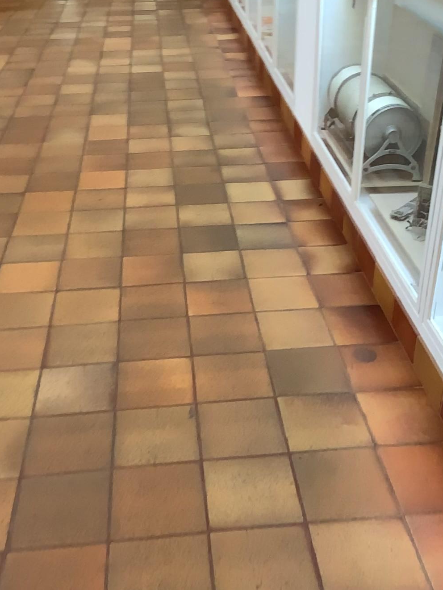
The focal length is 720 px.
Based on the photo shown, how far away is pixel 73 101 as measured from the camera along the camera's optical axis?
4920 millimetres

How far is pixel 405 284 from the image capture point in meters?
2.44

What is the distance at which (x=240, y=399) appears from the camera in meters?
2.26

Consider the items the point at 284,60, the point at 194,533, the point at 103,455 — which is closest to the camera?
the point at 194,533

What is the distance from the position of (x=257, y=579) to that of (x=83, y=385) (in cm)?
91

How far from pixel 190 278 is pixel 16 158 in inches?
67.5

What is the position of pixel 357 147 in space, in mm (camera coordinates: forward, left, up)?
(3189, -611, 657)

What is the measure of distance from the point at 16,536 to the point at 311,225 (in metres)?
1.98

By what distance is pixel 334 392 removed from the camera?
228cm

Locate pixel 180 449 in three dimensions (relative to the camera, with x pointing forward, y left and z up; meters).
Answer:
(2.09, 0.12, -0.45)

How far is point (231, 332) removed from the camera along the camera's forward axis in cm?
257

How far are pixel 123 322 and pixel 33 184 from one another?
1433 millimetres

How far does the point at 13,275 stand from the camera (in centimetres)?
294

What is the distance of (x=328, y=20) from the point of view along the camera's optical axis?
3.55 m

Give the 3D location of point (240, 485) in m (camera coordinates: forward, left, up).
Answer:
(1.96, -0.05, -0.52)

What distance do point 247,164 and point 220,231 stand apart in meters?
0.81

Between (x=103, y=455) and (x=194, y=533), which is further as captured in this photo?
(x=103, y=455)

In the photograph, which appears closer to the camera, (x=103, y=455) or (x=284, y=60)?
(x=103, y=455)

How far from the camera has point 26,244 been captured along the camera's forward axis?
316 cm

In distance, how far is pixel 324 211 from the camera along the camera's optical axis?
343 cm

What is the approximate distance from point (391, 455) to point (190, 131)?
285 centimetres

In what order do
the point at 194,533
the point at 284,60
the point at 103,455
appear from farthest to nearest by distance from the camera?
the point at 284,60
the point at 103,455
the point at 194,533
